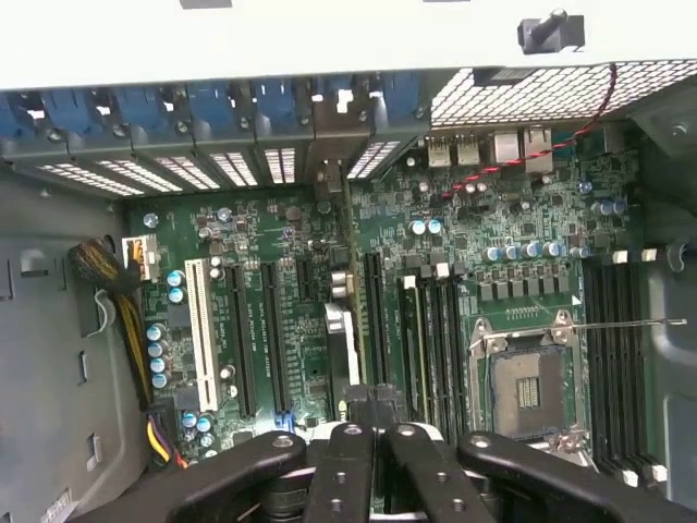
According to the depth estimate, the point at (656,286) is 28.3 centimeters from the camera.
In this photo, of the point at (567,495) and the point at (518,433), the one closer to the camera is the point at (567,495).
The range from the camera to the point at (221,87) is 13.1 centimeters.
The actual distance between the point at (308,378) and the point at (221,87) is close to 17.9 centimeters.
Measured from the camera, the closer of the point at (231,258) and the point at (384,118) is the point at (384,118).
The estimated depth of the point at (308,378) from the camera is 26.0 centimeters.
